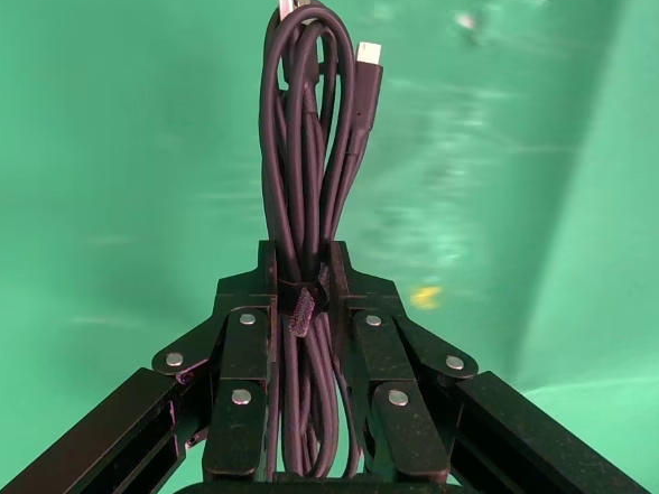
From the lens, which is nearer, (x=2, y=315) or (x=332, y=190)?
(x=332, y=190)

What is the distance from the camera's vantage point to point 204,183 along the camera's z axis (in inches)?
7.81

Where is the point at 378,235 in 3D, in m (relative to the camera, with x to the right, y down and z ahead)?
(0.020, -0.005, 0.207)

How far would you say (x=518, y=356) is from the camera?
0.22 m

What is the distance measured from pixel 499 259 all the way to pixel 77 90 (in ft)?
0.61

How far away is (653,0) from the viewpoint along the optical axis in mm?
190

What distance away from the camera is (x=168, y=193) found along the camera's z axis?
0.20 meters

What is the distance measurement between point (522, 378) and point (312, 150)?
14.9 cm

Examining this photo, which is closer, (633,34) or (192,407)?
(192,407)

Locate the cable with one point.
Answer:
[307,142]

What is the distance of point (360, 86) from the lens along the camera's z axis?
0.14m

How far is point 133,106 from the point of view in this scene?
0.19m

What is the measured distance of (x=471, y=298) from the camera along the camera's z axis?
215mm

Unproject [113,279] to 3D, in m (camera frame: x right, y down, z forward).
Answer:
(-0.095, 0.014, 0.206)

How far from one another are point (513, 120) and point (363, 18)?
70 millimetres

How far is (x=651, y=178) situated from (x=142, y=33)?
209mm

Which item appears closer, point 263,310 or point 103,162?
point 263,310

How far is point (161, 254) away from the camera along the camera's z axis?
0.671 feet
